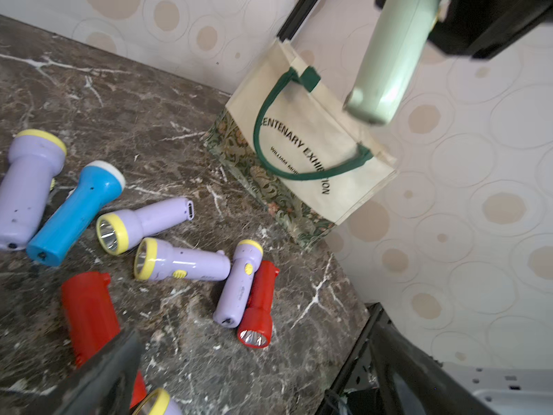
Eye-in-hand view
Question: Depth of pixel [440, 399] from the viewer? Measure in millimetres.
Answer: 66 millimeters

Question: Which is the far one, pixel [127, 171] or pixel [381, 175]?
Answer: pixel [381, 175]

Question: Looking at this photo, is pixel [483, 328] or pixel [117, 266] farther from where the picture was taken?
Answer: pixel [483, 328]

Question: Estimate the distance from the camera to pixel [337, 312]. Measure in millimetres.
Answer: 498 millimeters

Question: What is the depth value of pixel [530, 233]? Measure in millimetres.
Answer: 480 millimeters

Question: How far off is pixel [117, 266] from pixel [337, 312]? Measure in millimetres.
Answer: 417 millimeters

Question: Could you work out the distance between pixel [530, 233] and pixel [381, 175]? Measure in millimetres.
Answer: 310 millimeters

Question: How far is pixel [440, 399] located from pixel [127, 171]? Measure in millimetres.
Answer: 392 millimeters

